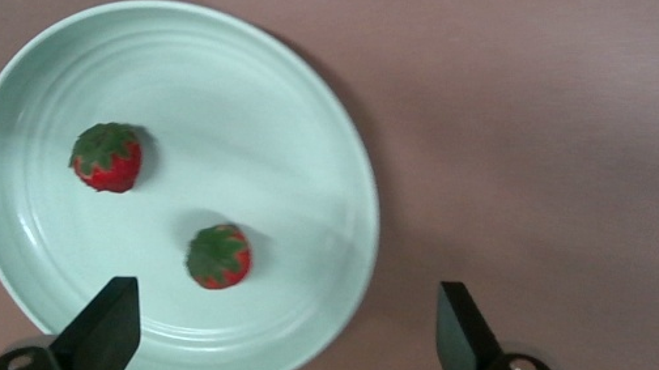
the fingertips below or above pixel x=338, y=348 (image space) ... Above.
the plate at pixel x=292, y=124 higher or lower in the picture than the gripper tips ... Higher.
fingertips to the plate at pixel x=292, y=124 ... 98 millimetres.
